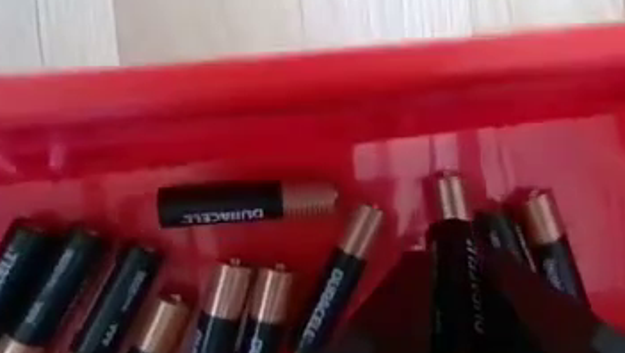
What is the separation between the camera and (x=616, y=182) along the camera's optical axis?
0.518 feet

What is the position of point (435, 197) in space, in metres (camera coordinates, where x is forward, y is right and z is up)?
(0.153, 0.033, -0.006)

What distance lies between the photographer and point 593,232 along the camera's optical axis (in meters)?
0.158

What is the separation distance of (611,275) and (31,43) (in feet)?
0.548

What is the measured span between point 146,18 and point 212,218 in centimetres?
5.3

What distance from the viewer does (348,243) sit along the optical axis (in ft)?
0.485

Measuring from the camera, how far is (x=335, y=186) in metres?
0.155

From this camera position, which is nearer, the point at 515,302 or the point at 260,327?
the point at 515,302

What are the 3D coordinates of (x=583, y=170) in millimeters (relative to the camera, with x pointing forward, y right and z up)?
(158, 78, 2)

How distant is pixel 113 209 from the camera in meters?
0.156

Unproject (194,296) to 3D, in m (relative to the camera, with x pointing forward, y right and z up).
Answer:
(0.157, -0.030, -0.031)

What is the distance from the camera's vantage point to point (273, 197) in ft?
0.492

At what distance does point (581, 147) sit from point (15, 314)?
153mm

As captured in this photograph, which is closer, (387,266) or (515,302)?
(515,302)

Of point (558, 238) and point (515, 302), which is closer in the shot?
point (515, 302)

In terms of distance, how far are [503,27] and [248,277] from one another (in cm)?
9.6

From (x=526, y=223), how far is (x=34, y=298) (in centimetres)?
12.5

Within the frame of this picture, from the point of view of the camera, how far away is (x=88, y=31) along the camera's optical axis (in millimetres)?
155

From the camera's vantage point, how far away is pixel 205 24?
0.509 feet

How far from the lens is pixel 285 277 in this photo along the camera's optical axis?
0.149 meters
